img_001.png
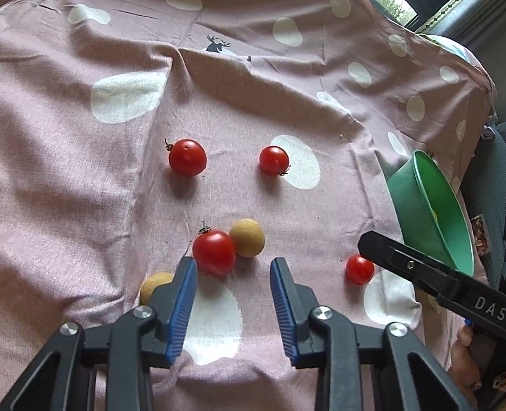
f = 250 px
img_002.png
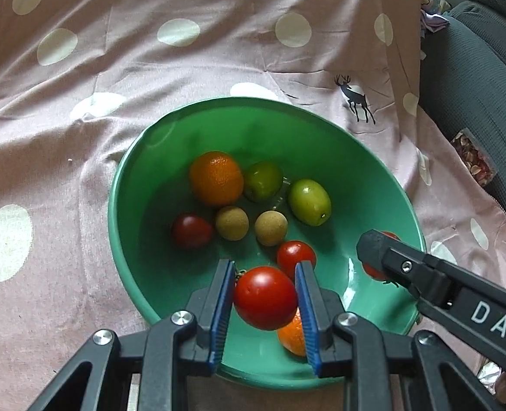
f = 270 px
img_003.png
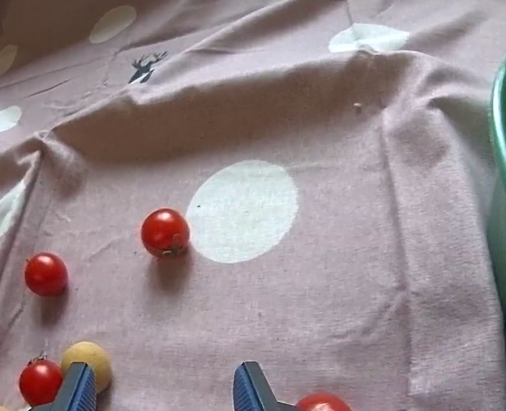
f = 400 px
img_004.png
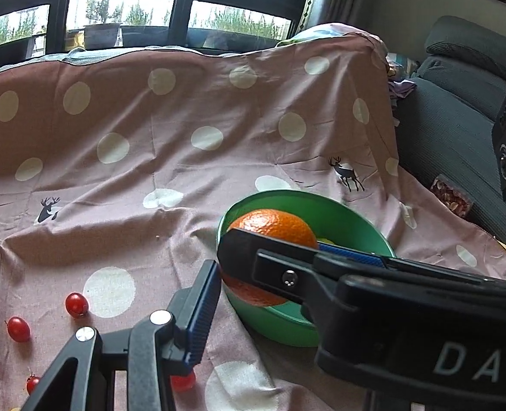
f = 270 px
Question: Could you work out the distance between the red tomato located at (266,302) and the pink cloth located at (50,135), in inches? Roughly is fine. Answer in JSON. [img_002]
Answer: {"answer_in": 9}

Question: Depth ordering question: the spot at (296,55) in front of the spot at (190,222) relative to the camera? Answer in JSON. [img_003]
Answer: {"answer": false}

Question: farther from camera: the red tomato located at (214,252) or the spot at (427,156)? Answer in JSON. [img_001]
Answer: {"answer": "spot at (427,156)"}

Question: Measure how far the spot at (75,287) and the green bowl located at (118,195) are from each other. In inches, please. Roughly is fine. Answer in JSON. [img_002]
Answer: {"answer_in": 3}

